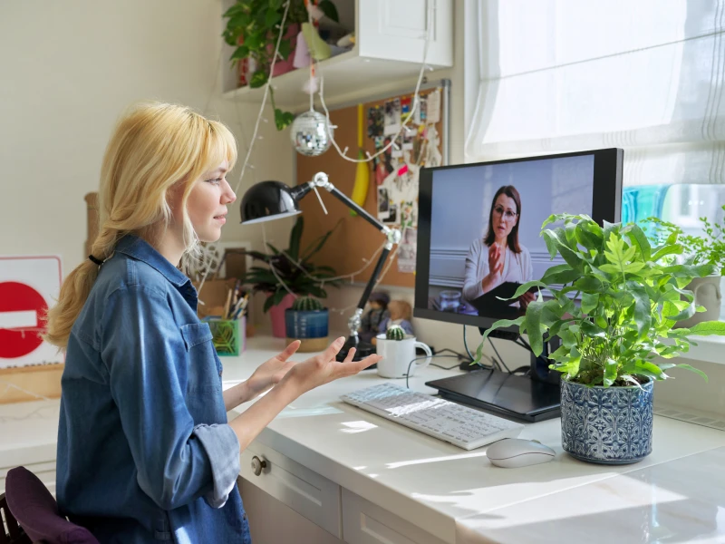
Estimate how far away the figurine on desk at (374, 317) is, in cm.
202.7
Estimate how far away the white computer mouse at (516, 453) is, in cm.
102.9
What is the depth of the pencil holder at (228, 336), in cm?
194.0
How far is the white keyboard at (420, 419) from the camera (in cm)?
123.9
